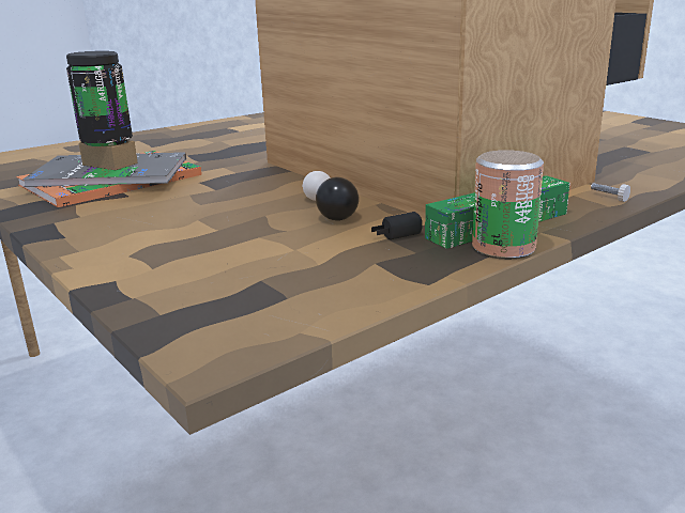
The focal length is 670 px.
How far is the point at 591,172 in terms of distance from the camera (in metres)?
1.00

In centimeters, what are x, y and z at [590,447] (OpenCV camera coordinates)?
(54.5, 42.1, 144.3)

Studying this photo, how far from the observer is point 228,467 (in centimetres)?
144.0

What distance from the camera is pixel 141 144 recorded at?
4.309ft

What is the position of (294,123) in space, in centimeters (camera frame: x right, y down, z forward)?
(-7.5, -21.1, 106.8)

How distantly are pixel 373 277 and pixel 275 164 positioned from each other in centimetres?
49.0

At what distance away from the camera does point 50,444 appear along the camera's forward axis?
5.056 feet

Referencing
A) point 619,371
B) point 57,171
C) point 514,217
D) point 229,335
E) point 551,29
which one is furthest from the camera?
point 619,371

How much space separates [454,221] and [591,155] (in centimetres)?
34.5

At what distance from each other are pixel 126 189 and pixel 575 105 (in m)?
0.67

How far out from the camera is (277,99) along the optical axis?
1.09m

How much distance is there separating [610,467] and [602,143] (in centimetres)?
68.0

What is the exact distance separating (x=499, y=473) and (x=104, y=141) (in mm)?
993

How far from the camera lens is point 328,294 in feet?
2.23

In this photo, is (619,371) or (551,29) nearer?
(551,29)

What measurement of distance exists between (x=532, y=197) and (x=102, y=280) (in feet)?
1.55

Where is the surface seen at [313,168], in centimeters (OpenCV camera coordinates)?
(-4.6, -13.9, 106.0)

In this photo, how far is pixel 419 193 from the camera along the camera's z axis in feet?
2.88

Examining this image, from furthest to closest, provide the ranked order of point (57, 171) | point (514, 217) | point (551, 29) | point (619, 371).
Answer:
point (619, 371) > point (57, 171) > point (551, 29) > point (514, 217)

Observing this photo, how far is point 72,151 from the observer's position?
4.190 ft

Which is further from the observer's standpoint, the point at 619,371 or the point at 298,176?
the point at 619,371

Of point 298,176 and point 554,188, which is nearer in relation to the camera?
point 554,188

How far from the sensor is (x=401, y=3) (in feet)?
2.67
